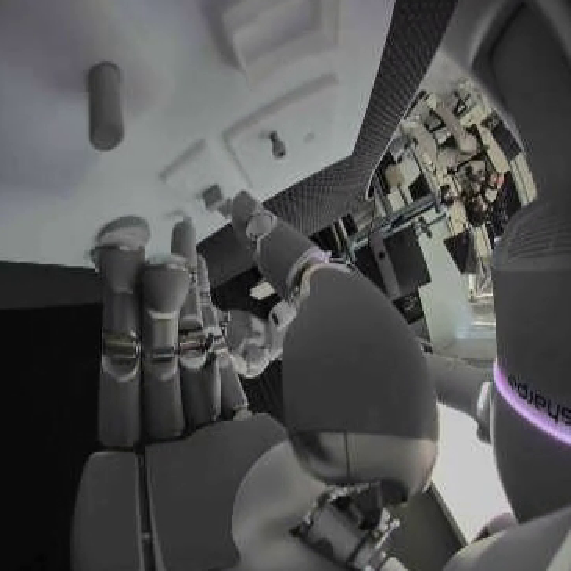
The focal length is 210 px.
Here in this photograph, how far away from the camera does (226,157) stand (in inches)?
7.30

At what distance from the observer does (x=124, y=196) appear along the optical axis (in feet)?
0.483

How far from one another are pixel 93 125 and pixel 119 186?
0.105 meters

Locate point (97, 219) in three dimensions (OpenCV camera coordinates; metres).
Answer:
(-0.180, -0.054, 0.146)

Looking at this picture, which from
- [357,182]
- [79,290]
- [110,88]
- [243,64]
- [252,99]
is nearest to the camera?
[110,88]

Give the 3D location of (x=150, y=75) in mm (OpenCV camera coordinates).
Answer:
(-74, -101, 82)

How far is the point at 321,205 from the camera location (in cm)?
48.5

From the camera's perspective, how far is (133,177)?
138 mm

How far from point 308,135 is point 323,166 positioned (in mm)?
95

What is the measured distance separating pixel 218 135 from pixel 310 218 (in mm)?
395

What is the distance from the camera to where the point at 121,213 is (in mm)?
162

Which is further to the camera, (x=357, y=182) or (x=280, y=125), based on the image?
(x=357, y=182)

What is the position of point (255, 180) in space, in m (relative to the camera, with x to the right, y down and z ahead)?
(-0.035, -0.107, 0.251)

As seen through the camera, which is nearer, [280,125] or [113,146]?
[113,146]

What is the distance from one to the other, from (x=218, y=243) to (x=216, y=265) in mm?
126

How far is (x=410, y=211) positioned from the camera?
1.154 metres

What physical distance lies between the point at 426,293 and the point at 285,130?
12.768ft

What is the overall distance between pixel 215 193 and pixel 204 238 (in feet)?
0.443

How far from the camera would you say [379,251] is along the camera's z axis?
47.17 inches

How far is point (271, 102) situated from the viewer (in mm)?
151

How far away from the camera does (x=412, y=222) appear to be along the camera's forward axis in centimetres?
121.6

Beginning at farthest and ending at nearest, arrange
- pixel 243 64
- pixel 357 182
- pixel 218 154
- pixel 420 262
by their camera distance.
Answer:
1. pixel 420 262
2. pixel 357 182
3. pixel 218 154
4. pixel 243 64

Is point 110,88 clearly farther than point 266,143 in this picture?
No
